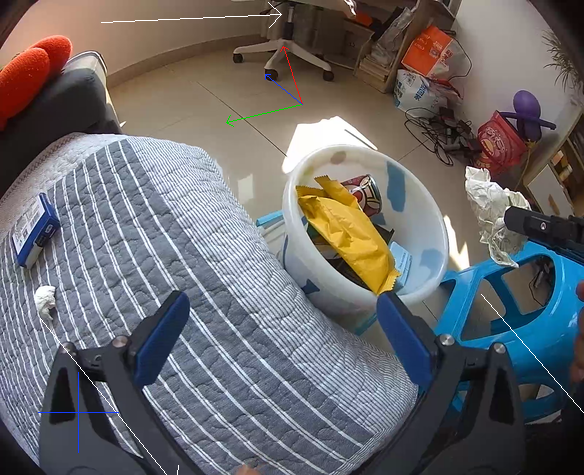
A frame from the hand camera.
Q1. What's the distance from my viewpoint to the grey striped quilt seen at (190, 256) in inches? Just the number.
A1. 7.7

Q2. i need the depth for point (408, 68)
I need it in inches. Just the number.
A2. 32.1

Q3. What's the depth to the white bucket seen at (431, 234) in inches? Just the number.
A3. 8.8

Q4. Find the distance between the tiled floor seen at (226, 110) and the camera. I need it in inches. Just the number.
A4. 29.4

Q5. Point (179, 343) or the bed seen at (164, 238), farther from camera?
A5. bed seen at (164, 238)

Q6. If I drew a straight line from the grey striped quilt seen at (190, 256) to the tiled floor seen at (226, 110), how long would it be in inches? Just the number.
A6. 29.2

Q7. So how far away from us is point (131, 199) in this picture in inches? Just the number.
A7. 8.4

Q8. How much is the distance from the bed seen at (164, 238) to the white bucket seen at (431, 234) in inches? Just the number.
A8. 11.5

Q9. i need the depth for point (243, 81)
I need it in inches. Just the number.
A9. 34.5

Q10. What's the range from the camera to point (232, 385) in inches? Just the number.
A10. 5.8

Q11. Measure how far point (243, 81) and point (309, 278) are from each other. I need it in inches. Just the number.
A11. 40.0

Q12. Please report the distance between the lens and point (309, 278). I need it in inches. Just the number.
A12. 8.3

